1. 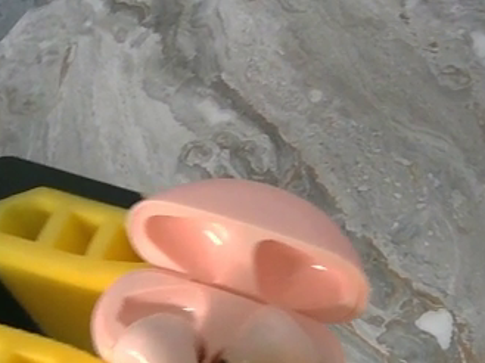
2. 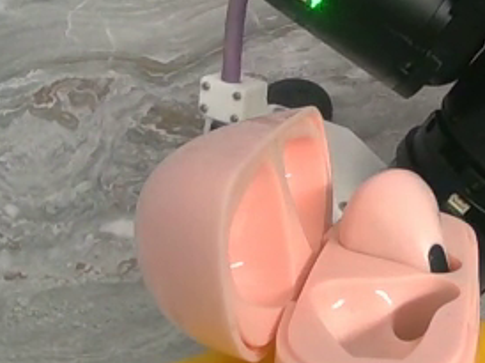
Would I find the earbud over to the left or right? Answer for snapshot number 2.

Right

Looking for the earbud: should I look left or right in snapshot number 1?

Left

